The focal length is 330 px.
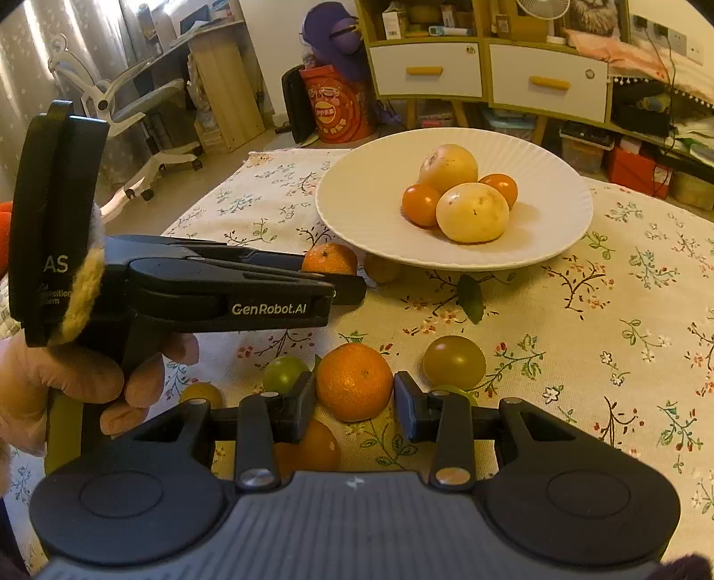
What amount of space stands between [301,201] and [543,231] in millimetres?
213

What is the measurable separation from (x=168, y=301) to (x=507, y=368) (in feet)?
0.516

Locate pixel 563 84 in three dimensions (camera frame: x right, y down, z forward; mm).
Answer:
(589, -615, 638)

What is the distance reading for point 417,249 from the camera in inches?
7.68

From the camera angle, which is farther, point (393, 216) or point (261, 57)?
point (261, 57)

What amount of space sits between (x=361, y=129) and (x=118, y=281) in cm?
131.4

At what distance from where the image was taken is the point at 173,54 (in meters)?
1.165

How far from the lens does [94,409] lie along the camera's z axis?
4.20 inches

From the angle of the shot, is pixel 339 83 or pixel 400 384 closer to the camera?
pixel 400 384

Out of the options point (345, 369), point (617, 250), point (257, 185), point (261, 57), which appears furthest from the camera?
point (261, 57)

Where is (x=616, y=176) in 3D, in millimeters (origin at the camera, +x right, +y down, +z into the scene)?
(817, -394, 734)

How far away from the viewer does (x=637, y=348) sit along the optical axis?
14.0cm

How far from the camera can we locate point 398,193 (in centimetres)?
26.9

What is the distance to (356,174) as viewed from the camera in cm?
26.7

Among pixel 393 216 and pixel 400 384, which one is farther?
pixel 393 216

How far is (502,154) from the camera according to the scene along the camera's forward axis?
0.850 ft

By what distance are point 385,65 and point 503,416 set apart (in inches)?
44.43

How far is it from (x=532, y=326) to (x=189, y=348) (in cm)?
18.3

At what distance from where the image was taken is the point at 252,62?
1.366m

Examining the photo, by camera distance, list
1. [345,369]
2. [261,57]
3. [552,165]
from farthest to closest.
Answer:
[261,57], [552,165], [345,369]

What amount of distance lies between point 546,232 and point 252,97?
1.842 m

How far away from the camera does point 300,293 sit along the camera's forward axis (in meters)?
0.129

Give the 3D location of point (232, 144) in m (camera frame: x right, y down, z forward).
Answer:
(-0.643, -0.839, 1.526)
